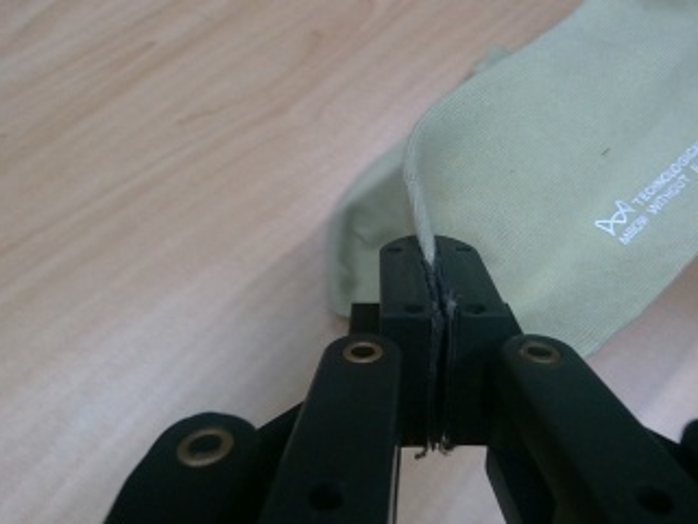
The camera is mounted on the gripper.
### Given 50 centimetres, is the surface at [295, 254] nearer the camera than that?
Yes

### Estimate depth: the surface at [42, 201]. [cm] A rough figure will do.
24 centimetres

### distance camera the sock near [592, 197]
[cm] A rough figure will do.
12 centimetres

